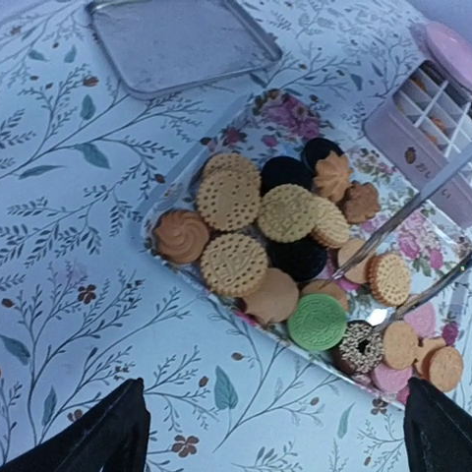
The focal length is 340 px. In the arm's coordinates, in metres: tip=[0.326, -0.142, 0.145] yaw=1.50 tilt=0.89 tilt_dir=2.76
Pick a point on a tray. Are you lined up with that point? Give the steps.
Tray: pixel (165, 46)
Spot straight below the gripper: (206, 377)
Gap right in the picture ≈ -0.074 m
Gap up in the picture ≈ 0.315 m
Picture right, in the arm's axes = (cos(yaw), sin(yaw)) = (cos(1.50), sin(1.50)) = (0.071, 0.997)
Picture up, in the arm's axes = (-sin(yaw), cos(yaw)) = (-0.997, 0.071)
Move = gap right × picture right + gap up × picture up = -0.074 × (0.071, 0.997) + 0.315 × (-0.997, 0.071) = (-0.319, -0.051) m
Goal = tip + move = (0.326, -0.142) + (-0.319, -0.051) = (0.007, -0.193) m
Length of the move = √((-0.319)² + (-0.051)²) = 0.323 m
Lined up (within 0.02 m)? 0.323 ≥ 0.02, so no
